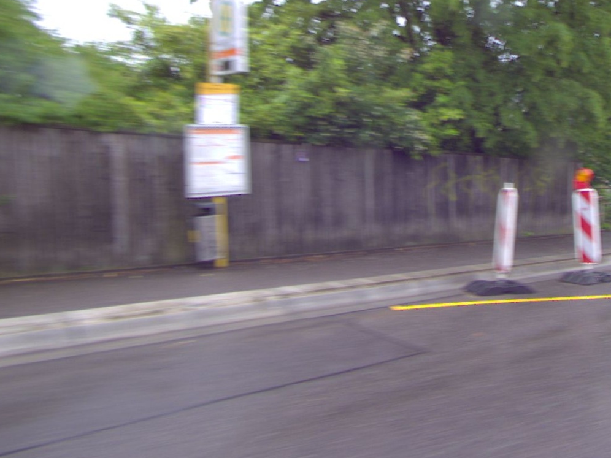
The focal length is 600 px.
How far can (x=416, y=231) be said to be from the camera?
1074 centimetres

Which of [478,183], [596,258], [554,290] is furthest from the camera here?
[478,183]

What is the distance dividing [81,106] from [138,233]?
166cm

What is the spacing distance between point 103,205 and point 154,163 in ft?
2.65

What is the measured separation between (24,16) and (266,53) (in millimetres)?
3195

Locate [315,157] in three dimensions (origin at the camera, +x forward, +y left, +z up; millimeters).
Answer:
(9336, -172, 1059)

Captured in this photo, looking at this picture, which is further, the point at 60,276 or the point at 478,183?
the point at 478,183

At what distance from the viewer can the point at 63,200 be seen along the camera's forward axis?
7437mm

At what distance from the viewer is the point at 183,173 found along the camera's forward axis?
25.3 ft

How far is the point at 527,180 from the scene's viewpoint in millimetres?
12534

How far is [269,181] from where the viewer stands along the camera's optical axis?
8915 mm

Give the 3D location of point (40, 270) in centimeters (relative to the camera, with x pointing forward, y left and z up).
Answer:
(728, 298, -44)

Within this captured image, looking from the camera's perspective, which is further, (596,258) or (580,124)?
(580,124)

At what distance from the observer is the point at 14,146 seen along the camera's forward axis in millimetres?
7063

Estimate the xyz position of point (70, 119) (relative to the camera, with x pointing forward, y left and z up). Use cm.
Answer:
(744, 276, 126)

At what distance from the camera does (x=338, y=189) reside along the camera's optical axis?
9.70 m

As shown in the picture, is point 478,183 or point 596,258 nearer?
point 596,258

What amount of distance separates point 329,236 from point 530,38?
4765 mm

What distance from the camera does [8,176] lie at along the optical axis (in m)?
7.06

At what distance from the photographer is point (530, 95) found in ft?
37.2

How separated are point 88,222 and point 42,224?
518 mm

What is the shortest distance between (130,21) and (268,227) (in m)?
4.10

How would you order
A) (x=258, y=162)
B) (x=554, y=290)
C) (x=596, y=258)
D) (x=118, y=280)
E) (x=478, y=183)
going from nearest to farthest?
(x=554, y=290) → (x=118, y=280) → (x=258, y=162) → (x=596, y=258) → (x=478, y=183)
